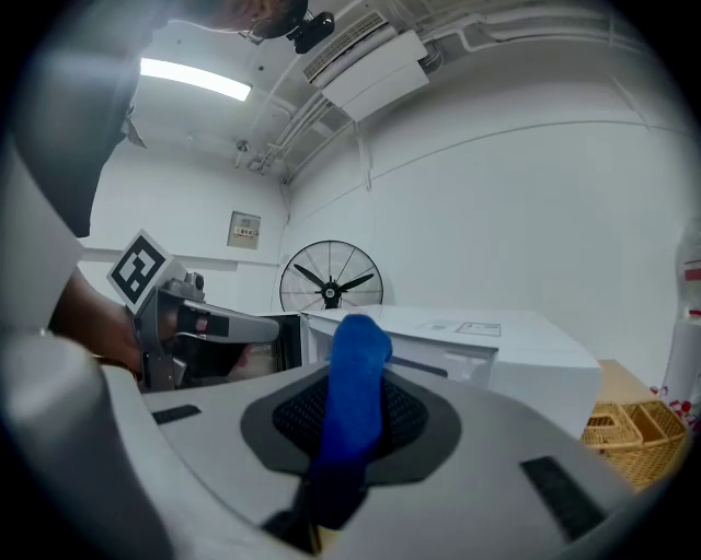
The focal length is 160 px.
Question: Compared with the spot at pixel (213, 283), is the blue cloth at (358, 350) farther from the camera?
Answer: No

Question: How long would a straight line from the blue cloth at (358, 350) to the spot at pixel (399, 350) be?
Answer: 0.113 meters

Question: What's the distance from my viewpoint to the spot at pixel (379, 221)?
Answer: 1.402 meters

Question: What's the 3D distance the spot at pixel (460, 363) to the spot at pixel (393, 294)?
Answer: 1.170 meters

